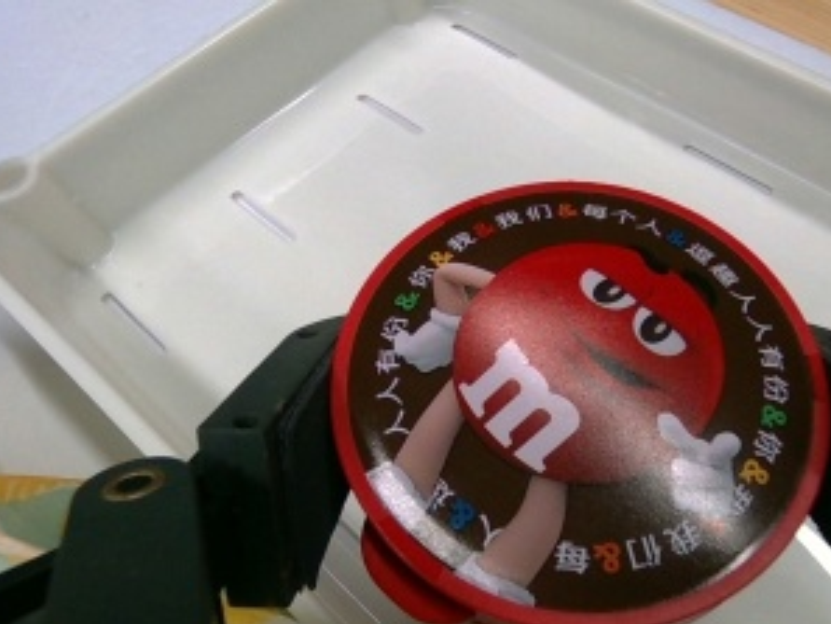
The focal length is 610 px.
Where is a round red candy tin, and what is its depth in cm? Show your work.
Position in the image: (580, 398)
Opposite edges: (334, 414), (826, 414)
Apparent size = 826 − 334 = 492 px
True size ≈ 6.7 cm
Distance from the camera = focal length × true size ÷ apparent size = 610 × 6.7 ÷ 492 = 8.3 cm
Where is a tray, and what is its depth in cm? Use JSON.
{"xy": [188, 230], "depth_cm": 21.3}
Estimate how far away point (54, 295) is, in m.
0.193
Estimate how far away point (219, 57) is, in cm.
21.0
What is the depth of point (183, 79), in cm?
20.5
